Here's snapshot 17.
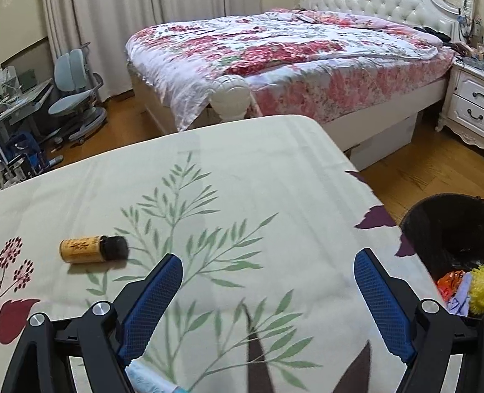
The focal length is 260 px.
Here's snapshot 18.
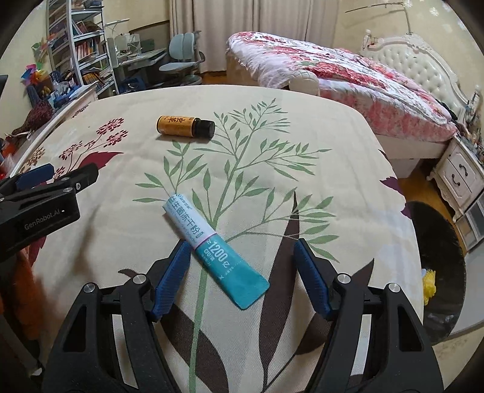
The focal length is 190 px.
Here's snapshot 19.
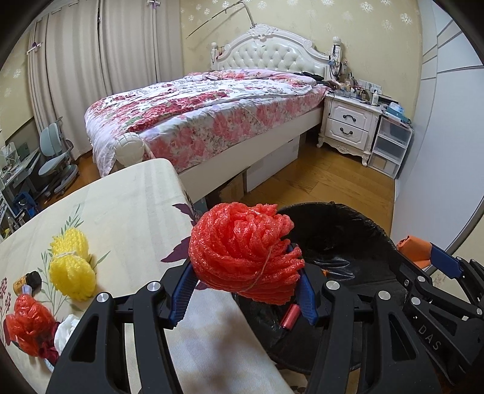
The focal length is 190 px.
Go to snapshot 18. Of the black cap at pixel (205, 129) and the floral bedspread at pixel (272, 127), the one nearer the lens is the black cap.
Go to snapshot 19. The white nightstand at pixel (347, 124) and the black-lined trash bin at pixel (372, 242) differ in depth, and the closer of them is the black-lined trash bin.
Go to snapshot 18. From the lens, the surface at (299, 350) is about 3 inches away.
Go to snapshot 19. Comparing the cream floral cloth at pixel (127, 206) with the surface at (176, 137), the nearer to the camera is the cream floral cloth at pixel (127, 206).
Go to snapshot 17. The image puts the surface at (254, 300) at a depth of 7 inches.
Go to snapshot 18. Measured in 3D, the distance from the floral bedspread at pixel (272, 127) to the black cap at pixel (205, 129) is 3 inches.
